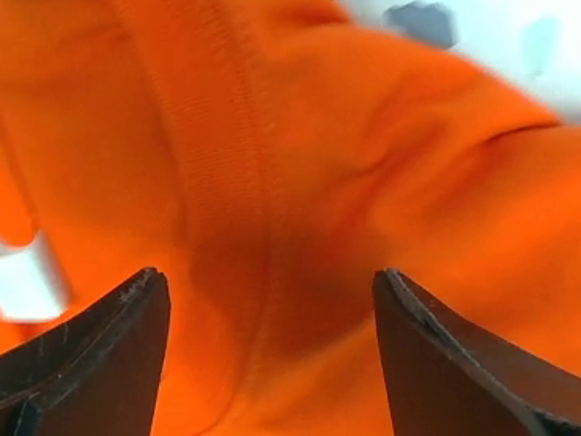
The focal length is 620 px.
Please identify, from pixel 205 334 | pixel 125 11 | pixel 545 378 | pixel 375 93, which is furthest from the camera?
pixel 205 334

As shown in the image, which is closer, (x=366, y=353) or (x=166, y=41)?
(x=166, y=41)

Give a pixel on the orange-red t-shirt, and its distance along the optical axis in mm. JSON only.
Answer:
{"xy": [277, 197], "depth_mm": 157}

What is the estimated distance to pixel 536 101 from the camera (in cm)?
17.0

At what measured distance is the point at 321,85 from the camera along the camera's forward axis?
0.141m

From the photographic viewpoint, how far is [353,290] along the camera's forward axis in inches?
6.37

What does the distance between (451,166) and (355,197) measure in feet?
0.082

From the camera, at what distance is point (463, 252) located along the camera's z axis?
15.6 cm

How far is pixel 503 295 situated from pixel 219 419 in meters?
0.086

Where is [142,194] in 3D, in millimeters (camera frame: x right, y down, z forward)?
(-38, -6, 156)

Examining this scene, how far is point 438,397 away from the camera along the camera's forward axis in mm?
93

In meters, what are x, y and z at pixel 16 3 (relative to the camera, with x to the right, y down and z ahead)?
(-0.064, -0.050, 0.141)

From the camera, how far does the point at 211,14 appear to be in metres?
0.129

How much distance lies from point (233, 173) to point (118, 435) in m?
0.069

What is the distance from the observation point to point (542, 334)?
0.157m

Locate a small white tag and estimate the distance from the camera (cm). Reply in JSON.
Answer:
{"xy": [24, 277], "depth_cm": 16.5}

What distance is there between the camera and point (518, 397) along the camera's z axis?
0.074 meters

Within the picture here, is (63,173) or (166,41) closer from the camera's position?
(166,41)

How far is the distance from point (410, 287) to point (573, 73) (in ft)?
0.272
